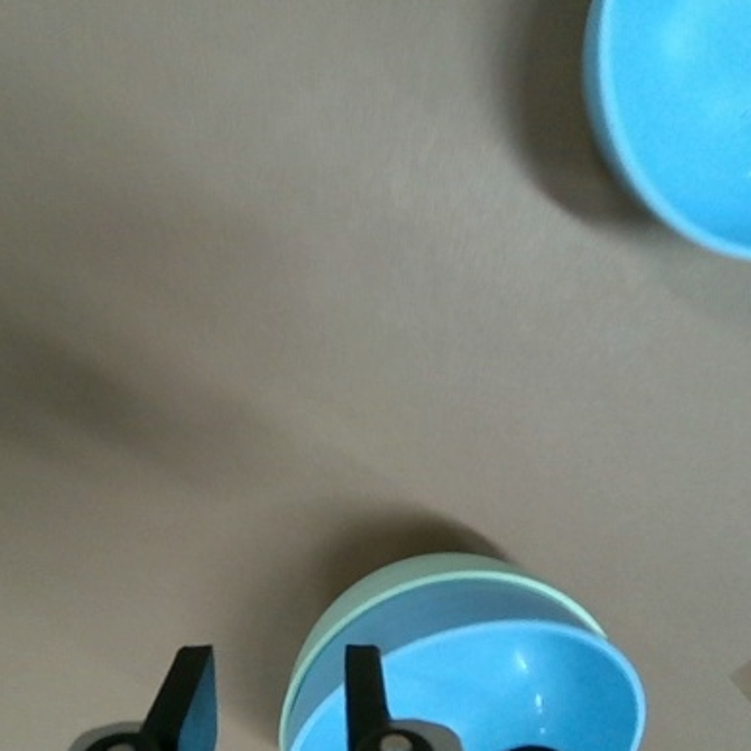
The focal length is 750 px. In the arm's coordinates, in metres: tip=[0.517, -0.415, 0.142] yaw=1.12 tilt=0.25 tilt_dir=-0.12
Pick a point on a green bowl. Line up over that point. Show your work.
Green bowl: at (370, 610)
Where the gripper would land: (270, 443)
Gap right in the picture ≈ 0.033 m
Gap up in the picture ≈ -0.044 m
Picture right, in the arm's axes = (cos(yaw), sin(yaw)) = (cos(1.12), sin(1.12)) = (0.436, 0.900)
Picture up, in the arm's axes = (-sin(yaw), cos(yaw)) = (-0.900, 0.436)
Move = gap right × picture right + gap up × picture up = 0.033 × (0.436, 0.900) + (-0.044) × (-0.900, 0.436) = (0.054, 0.011) m
Goal = tip + move = (0.517, -0.415) + (0.054, 0.011) = (0.571, -0.404) m
Length of the move = √(0.054² + 0.011²) = 0.055 m
Lined up already (within 0.02 m)? 0.055 ≥ 0.02, so no
